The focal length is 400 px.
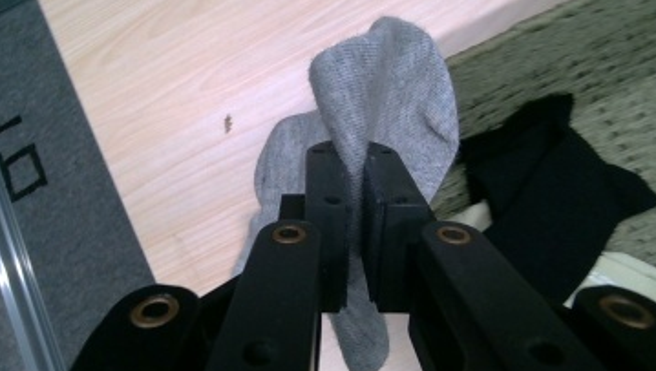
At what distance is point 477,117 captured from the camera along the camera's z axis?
31.2 cm

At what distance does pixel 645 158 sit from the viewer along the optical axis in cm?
30.0

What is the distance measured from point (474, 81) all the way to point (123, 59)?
0.30m

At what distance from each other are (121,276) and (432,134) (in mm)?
1039

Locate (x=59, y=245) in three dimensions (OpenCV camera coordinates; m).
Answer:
(-0.694, 0.156, 1.010)

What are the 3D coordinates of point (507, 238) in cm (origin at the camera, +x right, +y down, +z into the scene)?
(12.0, 3.5, 26.7)

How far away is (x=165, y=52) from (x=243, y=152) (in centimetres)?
11.8

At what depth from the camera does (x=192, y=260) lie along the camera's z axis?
0.33 metres

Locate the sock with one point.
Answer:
(386,110)

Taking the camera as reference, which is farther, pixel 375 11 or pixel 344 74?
pixel 375 11

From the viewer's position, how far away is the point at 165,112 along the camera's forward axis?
34.0cm

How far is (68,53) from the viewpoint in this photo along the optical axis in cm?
35.4

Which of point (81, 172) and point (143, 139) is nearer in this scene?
point (143, 139)

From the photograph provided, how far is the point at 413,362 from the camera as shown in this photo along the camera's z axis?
0.30m

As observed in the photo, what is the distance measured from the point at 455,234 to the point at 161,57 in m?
0.34

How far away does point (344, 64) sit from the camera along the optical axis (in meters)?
0.10

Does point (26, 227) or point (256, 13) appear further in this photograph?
point (26, 227)

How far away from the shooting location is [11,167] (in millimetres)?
1043
